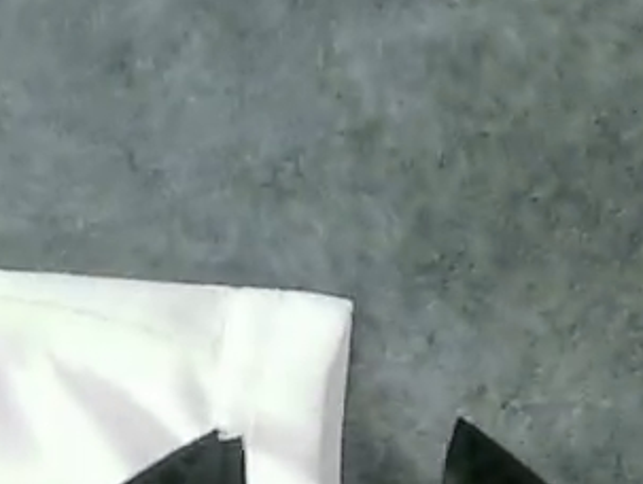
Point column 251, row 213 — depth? It's about 15.0 centimeters away.
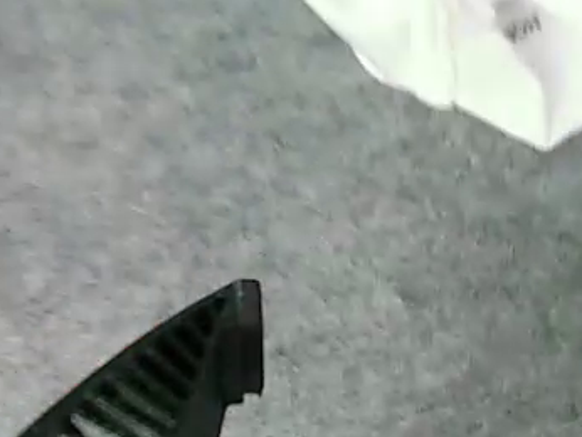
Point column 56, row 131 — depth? It's about 17.6 centimeters away.
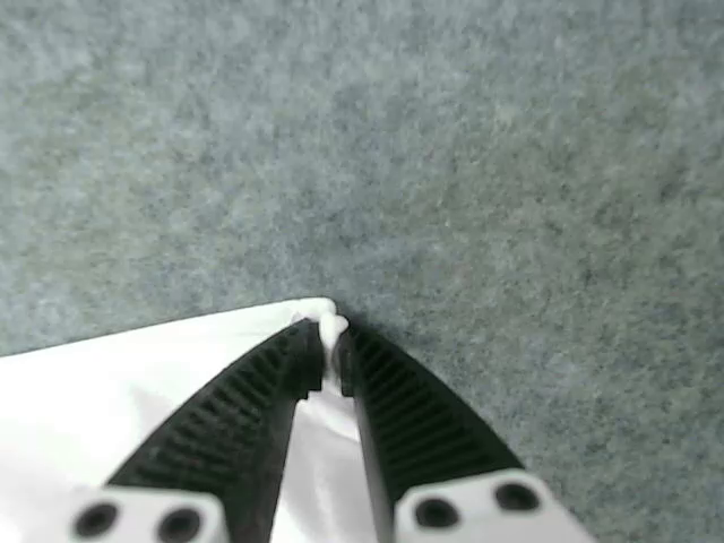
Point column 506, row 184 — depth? It's about 10.9 centimeters away.
